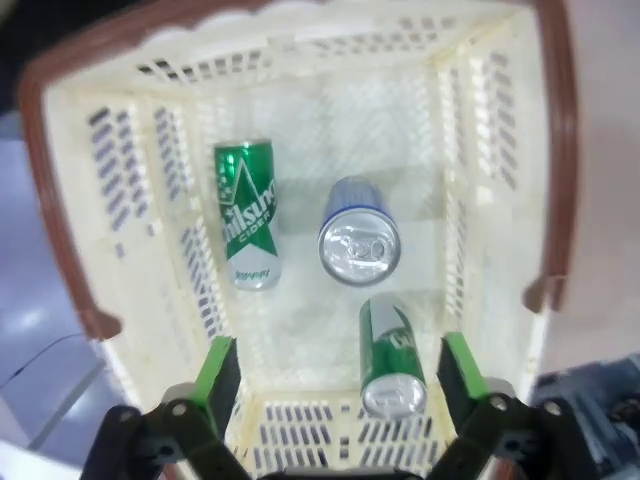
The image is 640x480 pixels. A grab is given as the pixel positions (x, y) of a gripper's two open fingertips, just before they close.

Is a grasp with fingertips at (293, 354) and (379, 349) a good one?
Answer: No

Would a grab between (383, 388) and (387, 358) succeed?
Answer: No

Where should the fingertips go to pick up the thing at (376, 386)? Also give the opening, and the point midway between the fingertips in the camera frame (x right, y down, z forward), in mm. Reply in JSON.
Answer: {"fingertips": [[348, 380], [434, 365]], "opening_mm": 73, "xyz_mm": [60, 105, 284]}

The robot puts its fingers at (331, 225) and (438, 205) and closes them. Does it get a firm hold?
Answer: No

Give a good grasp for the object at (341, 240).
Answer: [[305, 239], [409, 226]]

